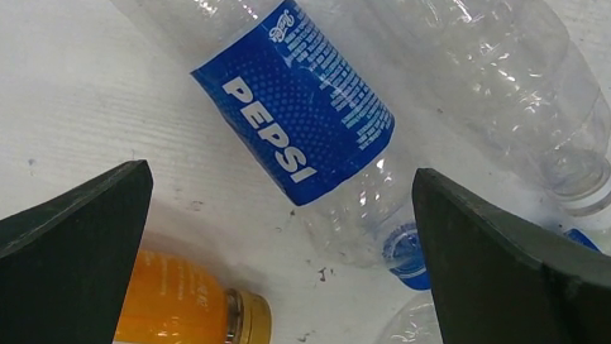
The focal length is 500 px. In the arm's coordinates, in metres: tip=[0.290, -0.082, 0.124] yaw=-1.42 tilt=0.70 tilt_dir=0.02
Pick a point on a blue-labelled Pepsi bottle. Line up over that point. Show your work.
Blue-labelled Pepsi bottle: at (285, 114)
Spot straight below the gripper: (270, 133)
Gap right in the picture: about 0.005 m
Gap up in the picture: about 0.008 m
Picture right, in the arm's axes = (cos(yaw), sin(yaw)) = (cos(-1.42), sin(-1.42)) = (0.150, -0.989)
Picture up, in the arm's axes = (-sin(yaw), cos(yaw)) = (0.989, 0.150)
Move = gap right * picture right + gap up * picture up = 0.005 * (0.150, -0.989) + 0.008 * (0.989, 0.150) = (0.009, -0.004) m
Target = tip + move = (0.290, -0.082) + (0.009, -0.004) = (0.299, -0.086) m
Distance to move = sqrt(0.009^2 + (-0.004)^2) = 0.010 m
Lined up already (within 0.02 m)? 0.010 < 0.02, so yes
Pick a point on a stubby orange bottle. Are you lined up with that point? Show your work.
Stubby orange bottle: at (173, 329)
Spot straight below the gripper: (270, 133)
Gap right in the picture: about -0.044 m
Gap up in the picture: about -0.089 m
Picture right, in the arm's axes = (cos(yaw), sin(yaw)) = (cos(-1.42), sin(-1.42)) = (0.150, -0.989)
Picture up, in the arm's axes = (-sin(yaw), cos(yaw)) = (0.989, 0.150)
Move = gap right * picture right + gap up * picture up = -0.044 * (0.150, -0.989) + (-0.089) * (0.989, 0.150) = (-0.095, 0.030) m
Target = tip + move = (0.290, -0.082) + (-0.095, 0.030) = (0.195, -0.052) m
Distance to move = sqrt((-0.095)^2 + 0.030^2) = 0.100 m
Lined up (within 0.02 m)? 0.100 >= 0.02, so no
